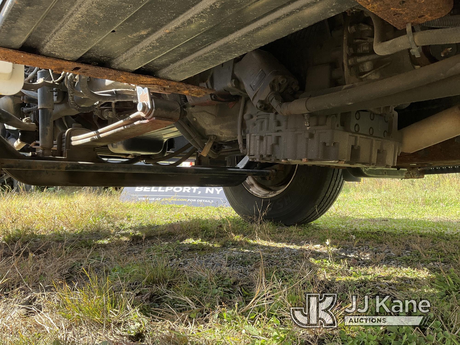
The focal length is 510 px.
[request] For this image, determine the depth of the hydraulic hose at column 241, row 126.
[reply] Roughly 1.994 metres.
